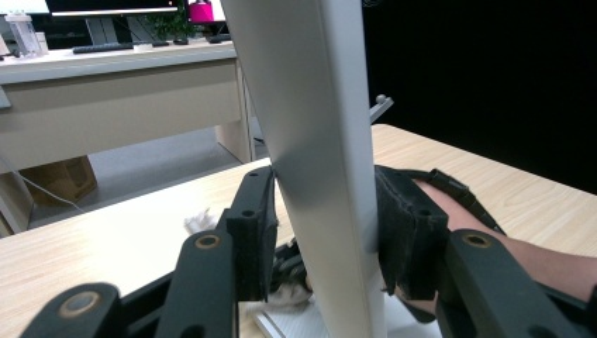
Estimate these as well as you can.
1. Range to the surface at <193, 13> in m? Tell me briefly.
1.76 m or so.
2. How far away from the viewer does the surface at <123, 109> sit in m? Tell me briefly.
I'd say 1.42 m.
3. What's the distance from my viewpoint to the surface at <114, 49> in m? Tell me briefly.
1.49 m from the camera.
